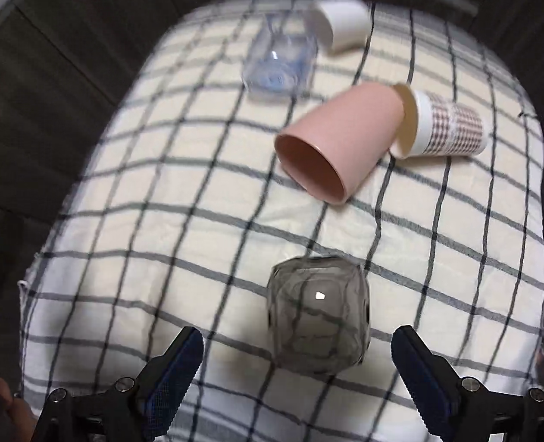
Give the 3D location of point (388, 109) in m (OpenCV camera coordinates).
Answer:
(0.092, -0.095, 0.190)

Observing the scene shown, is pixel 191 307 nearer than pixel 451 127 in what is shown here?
No

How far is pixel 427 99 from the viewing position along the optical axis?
0.575 feet

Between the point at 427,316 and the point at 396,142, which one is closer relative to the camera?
the point at 427,316

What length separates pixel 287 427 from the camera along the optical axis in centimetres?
19.0

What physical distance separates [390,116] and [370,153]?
0.136 ft

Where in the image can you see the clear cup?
(280, 65)

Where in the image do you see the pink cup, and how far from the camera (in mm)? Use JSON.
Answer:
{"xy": [336, 138], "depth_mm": 174}

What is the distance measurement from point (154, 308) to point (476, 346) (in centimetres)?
32.1

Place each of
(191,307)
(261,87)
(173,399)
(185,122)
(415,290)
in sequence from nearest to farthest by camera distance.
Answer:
(173,399)
(415,290)
(191,307)
(261,87)
(185,122)

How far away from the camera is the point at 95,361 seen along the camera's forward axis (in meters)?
0.212

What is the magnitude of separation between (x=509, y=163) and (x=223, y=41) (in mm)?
401

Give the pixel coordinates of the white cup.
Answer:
(345, 22)

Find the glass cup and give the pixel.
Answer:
[319,319]

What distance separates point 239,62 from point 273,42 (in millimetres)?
74

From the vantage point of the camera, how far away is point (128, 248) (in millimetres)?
251

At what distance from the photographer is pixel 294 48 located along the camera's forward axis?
22.9 cm

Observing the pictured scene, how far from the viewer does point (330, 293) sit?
126 millimetres

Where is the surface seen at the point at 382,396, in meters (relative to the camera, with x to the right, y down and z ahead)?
(0.097, 0.154, 0.184)

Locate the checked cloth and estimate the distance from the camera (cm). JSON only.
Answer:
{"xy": [164, 203], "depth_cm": 25.7}

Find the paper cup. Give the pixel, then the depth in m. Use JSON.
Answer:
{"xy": [444, 127], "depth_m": 0.179}

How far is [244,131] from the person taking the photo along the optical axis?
0.869 ft

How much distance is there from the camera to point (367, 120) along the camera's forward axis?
0.184 metres
